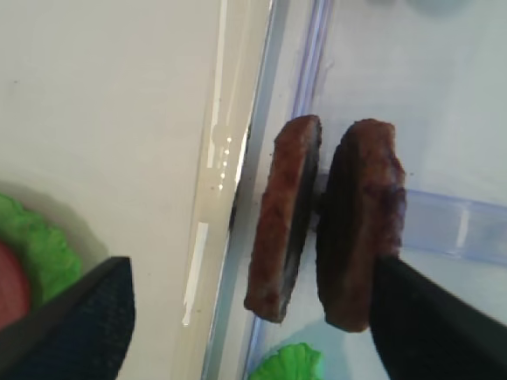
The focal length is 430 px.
**Question:** Would the patty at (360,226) be cut away before the middle if you cropped the photo bit by bit from its left side?
**Answer:** no

**Question:** Hit the patty from its right side, as seen in the image: would it move toward the picture's middle?
**Answer:** yes

